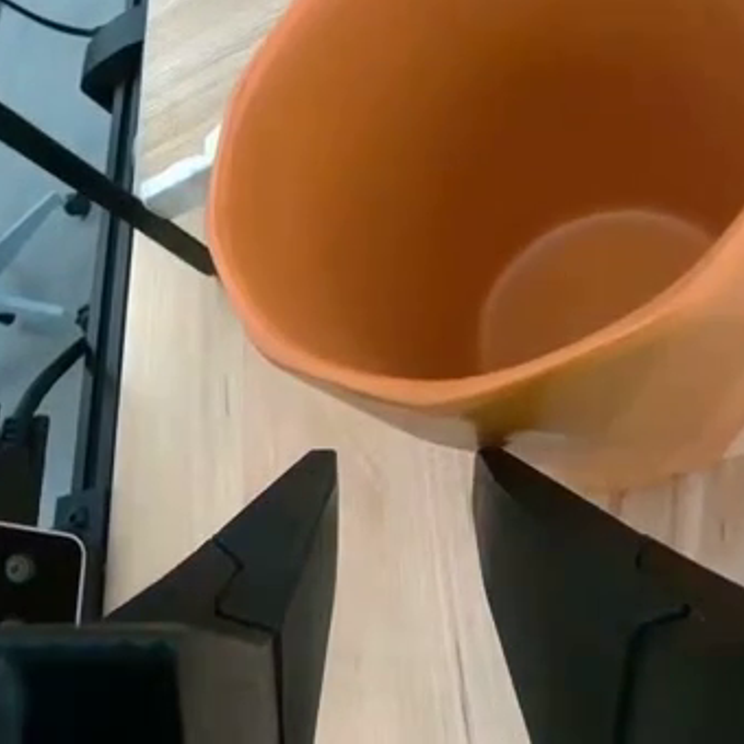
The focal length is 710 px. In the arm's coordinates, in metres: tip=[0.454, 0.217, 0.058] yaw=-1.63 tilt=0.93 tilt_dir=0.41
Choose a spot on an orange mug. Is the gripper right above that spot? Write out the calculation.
Orange mug: pixel (532, 132)
Spot straight below the gripper: (547, 542)
Offset right in the image ≈ 0.021 m (as if seen from straight overhead; perspective puts the point's pixel left of the landing spot)
Offset up in the image ≈ 0.066 m
Image right, in the arm's axes = (cos(yaw), sin(yaw)) = (cos(-1.63), sin(-1.63)) = (-0.059, -0.998)
Image up, in the arm's axes = (-sin(yaw), cos(yaw)) = (0.998, -0.059)
Move = offset right × image right + offset up × image up = 0.021 × (-0.059, -0.998) + 0.066 × (0.998, -0.059) = (0.065, -0.025) m
New position = tip + move = (0.454, 0.217) + (0.065, -0.025) = (0.519, 0.192) m
Length of the move = √(0.065² + (-0.025)²) = 0.070 m
Lined up (within 0.02 m)? 0.070 ≥ 0.02, so no
